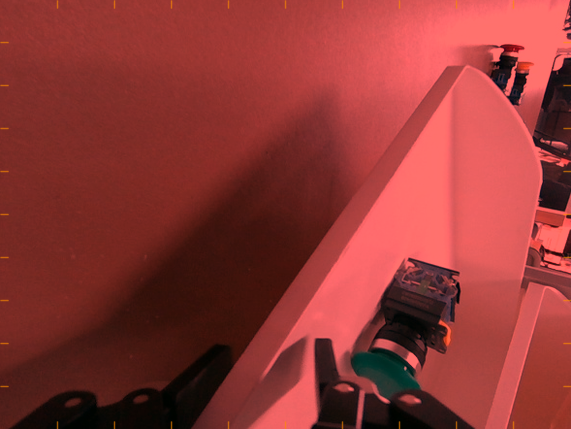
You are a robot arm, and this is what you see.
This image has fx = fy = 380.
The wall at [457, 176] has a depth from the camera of 0.27 m.
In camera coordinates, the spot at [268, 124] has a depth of 0.22 m.
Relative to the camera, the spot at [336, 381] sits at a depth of 0.12 m.
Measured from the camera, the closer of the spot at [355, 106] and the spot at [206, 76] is the spot at [206, 76].
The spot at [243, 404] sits 0.11 m from the camera.
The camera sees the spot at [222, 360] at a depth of 0.15 m.
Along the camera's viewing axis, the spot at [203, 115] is 0.18 m out.
